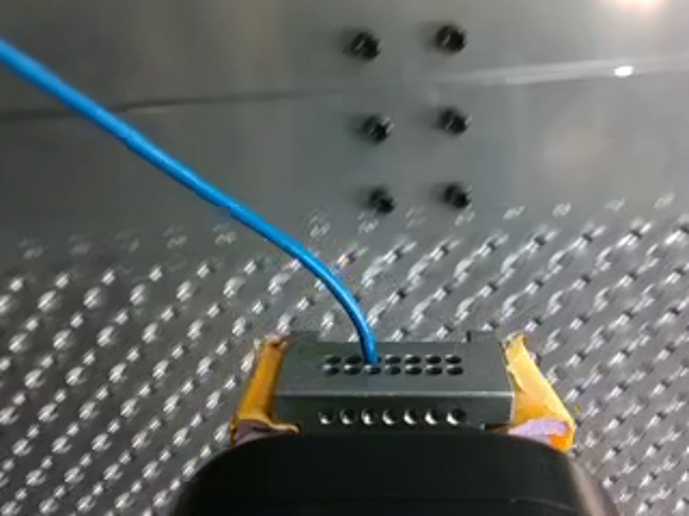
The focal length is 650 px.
Guess how far the grey connector @ <395, 373> is from the lens. (Unit: mm) Say it as you would aloud. -> one hundred fourteen millimetres
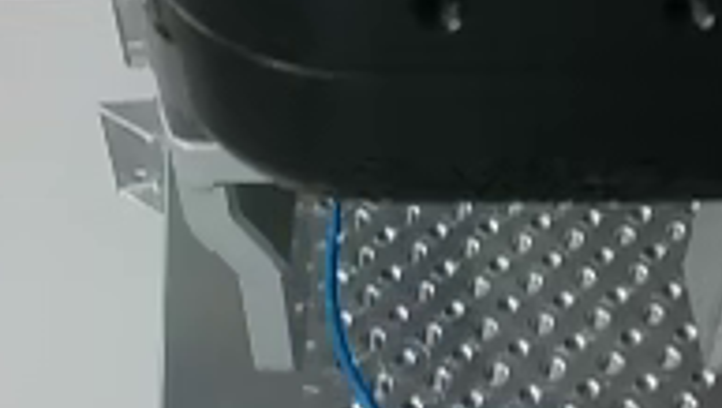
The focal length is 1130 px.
Guess how far point <589, 357> is from the lens. (Unit: mm) Say it as you would aloud. -> three hundred eighty-three millimetres
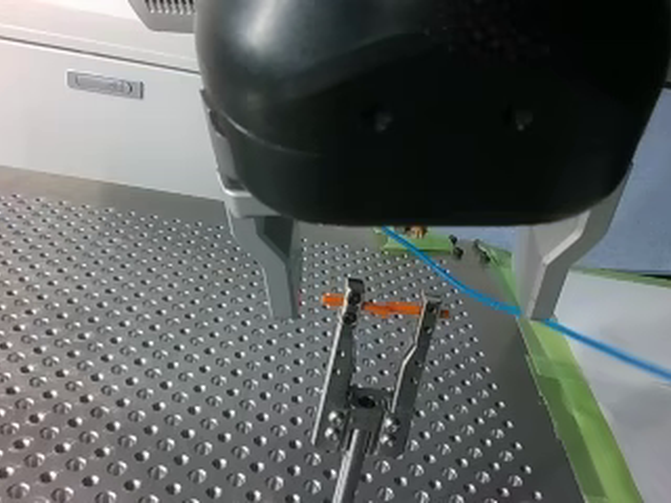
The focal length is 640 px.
Guess how far point <263, 447> is from the lens. (Unit: mm) Say it as you would aloud. -> three hundred fifty-eight millimetres
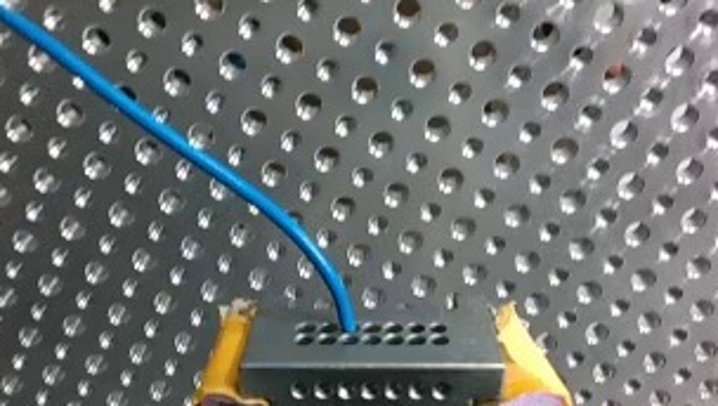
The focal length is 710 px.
Guess how far point <76, 1> is from the lens. (Unit: mm) Say it as you would aloud. -> two hundred thirty-two millimetres
